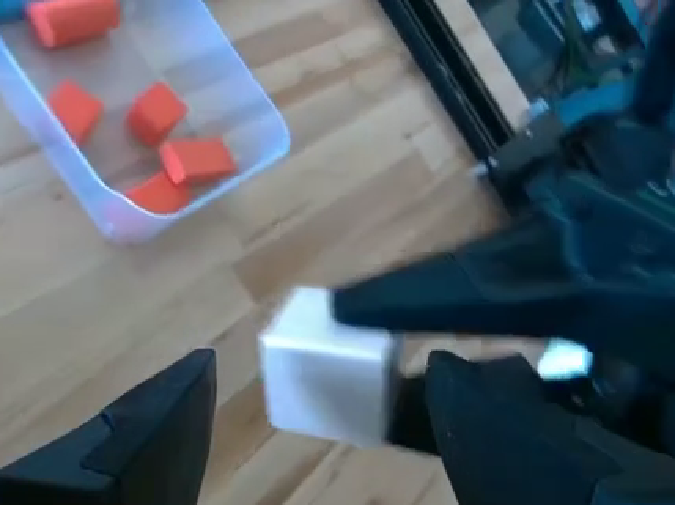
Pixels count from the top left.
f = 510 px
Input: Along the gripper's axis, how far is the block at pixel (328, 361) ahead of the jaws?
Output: The block at pixel (328, 361) is 0.7 inches ahead.
